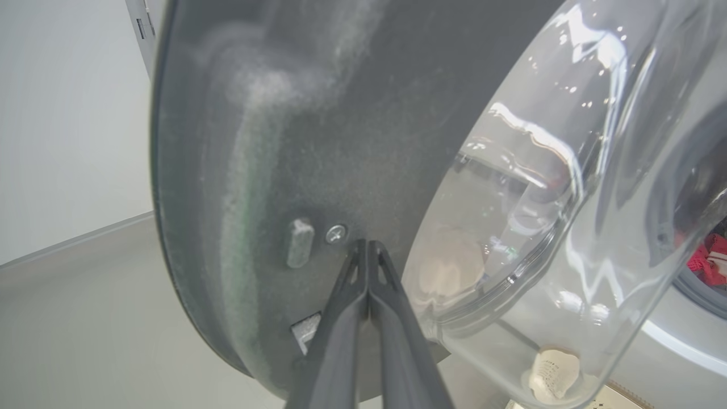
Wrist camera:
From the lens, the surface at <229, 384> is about 47.3 cm away.
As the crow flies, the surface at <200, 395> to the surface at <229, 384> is 4.7 cm.
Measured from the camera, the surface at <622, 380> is 40.1 cm away.
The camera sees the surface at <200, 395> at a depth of 45.2 cm.
